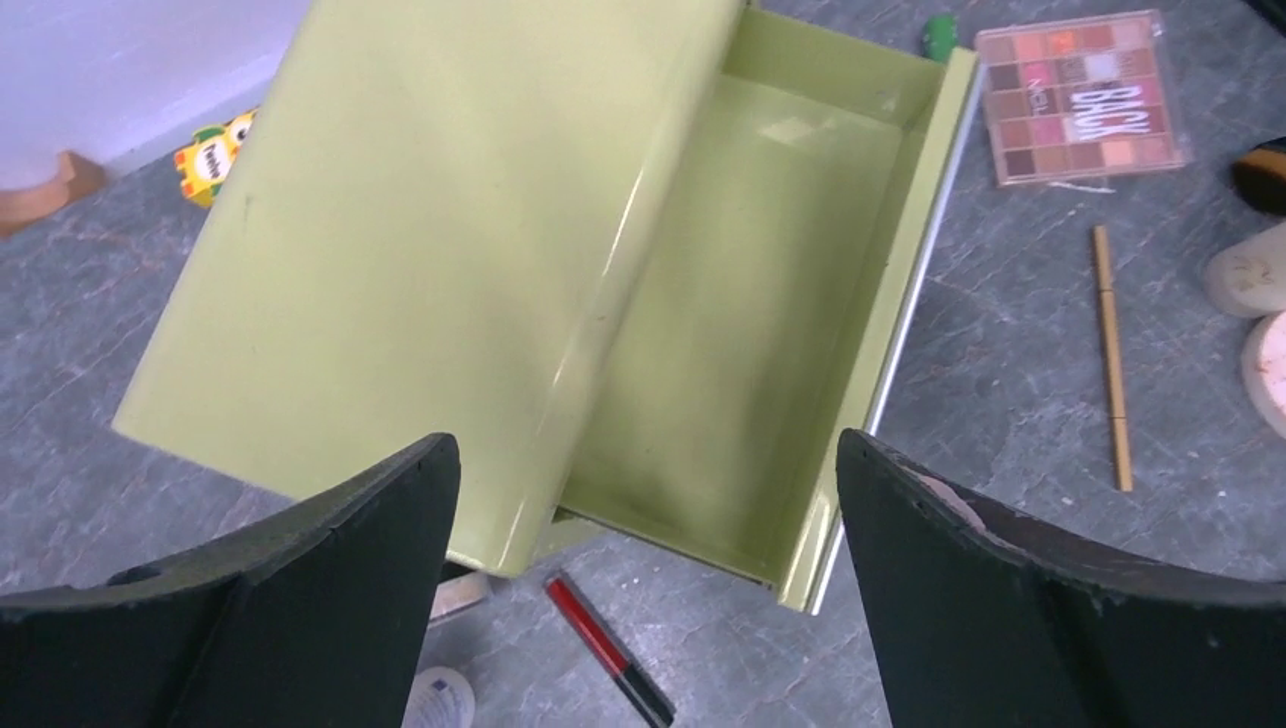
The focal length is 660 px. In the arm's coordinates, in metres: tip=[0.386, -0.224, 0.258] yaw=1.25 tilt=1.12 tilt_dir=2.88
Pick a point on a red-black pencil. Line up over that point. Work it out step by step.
Red-black pencil: at (607, 645)
Where the gripper would land: (692, 484)
Offset right in the image ≈ -0.053 m
Offset up in the image ≈ -0.084 m
Image right, in the arm's axes = (cos(yaw), sin(yaw)) = (cos(1.25), sin(1.25)) = (0.315, 0.949)
Image up, in the arm's axes = (-sin(yaw), cos(yaw)) = (-0.949, 0.315)
Move = offset right × image right + offset up × image up = -0.053 × (0.315, 0.949) + (-0.084) × (-0.949, 0.315) = (0.063, -0.077) m
Goal = tip + move = (0.386, -0.224) + (0.063, -0.077) = (0.449, -0.301) m
Length of the move = √(0.063² + (-0.077)²) = 0.099 m
Already lined up (within 0.02 m)? 0.099 ≥ 0.02, so no
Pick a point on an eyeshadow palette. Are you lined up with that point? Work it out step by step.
Eyeshadow palette: at (1080, 119)
Where the gripper would land: (692, 484)
Offset right in the image ≈ 0.231 m
Offset up in the image ≈ 0.214 m
Image right, in the arm's axes = (cos(yaw), sin(yaw)) = (cos(1.25), sin(1.25)) = (0.315, 0.949)
Image up, in the arm's axes = (-sin(yaw), cos(yaw)) = (-0.949, 0.315)
Move = offset right × image right + offset up × image up = 0.231 × (0.315, 0.949) + 0.214 × (-0.949, 0.315) = (-0.130, 0.287) m
Goal = tip + move = (0.386, -0.224) + (-0.130, 0.287) = (0.256, 0.063) m
Length of the move = √((-0.130)² + 0.287²) = 0.315 m
Lined up (within 0.02 m)? 0.315 ≥ 0.02, so no
